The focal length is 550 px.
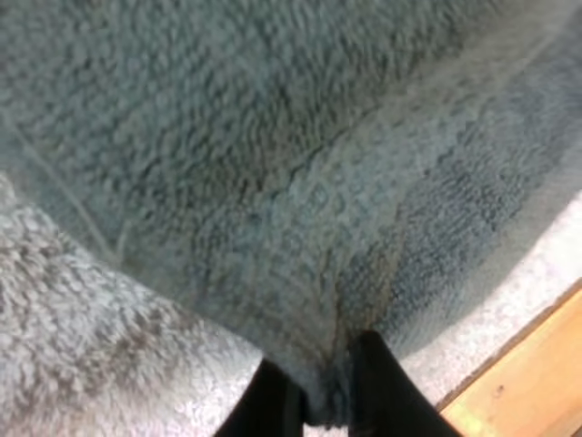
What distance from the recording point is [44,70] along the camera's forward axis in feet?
0.255

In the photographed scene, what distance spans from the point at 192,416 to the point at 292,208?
5.0cm

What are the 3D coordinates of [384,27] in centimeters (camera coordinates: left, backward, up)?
(-1.5, -10.3, 3.7)

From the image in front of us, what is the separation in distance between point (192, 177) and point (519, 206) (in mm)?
94

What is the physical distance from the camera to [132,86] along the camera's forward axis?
0.083 metres

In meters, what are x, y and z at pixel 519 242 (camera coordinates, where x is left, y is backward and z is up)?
(-0.061, -0.156, -0.004)

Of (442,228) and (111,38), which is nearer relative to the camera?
(111,38)

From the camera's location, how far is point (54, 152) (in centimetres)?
8.2

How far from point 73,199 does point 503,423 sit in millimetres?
198

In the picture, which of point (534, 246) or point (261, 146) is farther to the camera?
point (534, 246)

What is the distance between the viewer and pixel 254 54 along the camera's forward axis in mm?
90

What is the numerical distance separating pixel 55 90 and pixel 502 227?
11.4 cm

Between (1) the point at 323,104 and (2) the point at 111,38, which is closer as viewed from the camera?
(2) the point at 111,38

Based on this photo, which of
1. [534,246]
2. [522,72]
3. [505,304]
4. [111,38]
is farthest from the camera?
[505,304]

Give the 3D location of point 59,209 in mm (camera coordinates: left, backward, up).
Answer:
(39, -88, 3)

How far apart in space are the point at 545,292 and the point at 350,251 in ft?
0.379

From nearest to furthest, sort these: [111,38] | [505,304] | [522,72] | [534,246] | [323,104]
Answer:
[111,38] < [323,104] < [522,72] < [534,246] < [505,304]

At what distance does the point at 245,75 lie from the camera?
9.1 cm

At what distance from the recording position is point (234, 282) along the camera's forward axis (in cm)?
10.6

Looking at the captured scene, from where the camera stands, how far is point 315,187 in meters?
0.108

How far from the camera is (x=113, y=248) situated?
0.310ft

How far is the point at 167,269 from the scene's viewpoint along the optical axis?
10.0 cm

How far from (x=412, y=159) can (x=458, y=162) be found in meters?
0.015
